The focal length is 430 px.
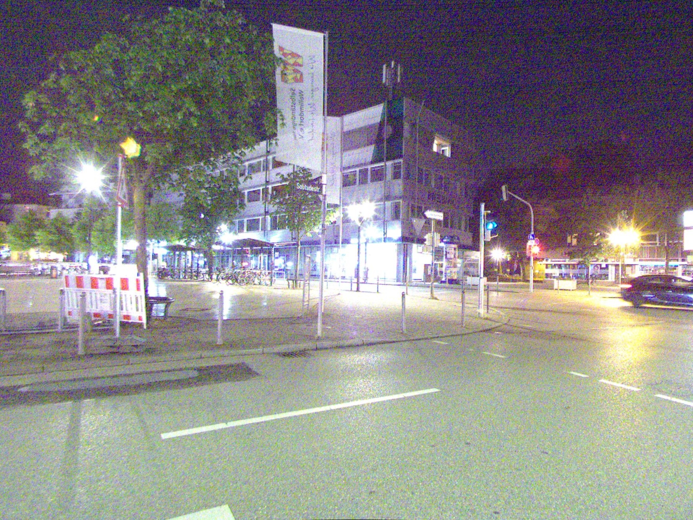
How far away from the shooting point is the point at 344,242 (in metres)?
44.5

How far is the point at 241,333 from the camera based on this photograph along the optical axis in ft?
27.4

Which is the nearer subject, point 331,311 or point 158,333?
point 158,333

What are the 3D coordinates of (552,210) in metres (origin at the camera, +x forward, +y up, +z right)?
(48.85, 5.53, 23.89)

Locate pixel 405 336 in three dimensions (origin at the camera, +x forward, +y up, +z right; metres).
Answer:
(8.91, -1.54, 1.25)

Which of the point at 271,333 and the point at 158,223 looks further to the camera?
the point at 158,223

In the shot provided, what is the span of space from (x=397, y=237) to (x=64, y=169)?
30.9m

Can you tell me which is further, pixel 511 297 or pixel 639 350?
pixel 511 297

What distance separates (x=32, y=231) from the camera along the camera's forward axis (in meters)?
65.9

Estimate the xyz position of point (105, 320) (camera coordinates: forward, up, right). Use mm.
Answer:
(8967, -1197, -4984)

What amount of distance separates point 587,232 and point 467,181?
526 inches

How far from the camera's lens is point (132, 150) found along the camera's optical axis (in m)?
8.87

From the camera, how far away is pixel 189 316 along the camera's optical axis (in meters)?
10.3

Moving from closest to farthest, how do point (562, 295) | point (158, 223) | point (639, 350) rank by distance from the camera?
point (639, 350), point (562, 295), point (158, 223)

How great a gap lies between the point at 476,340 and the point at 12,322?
948 centimetres

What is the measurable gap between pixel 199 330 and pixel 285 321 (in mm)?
2184

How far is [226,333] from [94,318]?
133 inches

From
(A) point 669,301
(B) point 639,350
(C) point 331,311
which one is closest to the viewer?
(B) point 639,350

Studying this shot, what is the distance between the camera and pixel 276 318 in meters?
10.4

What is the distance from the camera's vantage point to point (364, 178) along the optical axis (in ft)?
140

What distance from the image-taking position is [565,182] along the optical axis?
6423 centimetres

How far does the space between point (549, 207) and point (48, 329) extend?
2182 inches

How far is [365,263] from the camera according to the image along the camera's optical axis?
37.8 metres
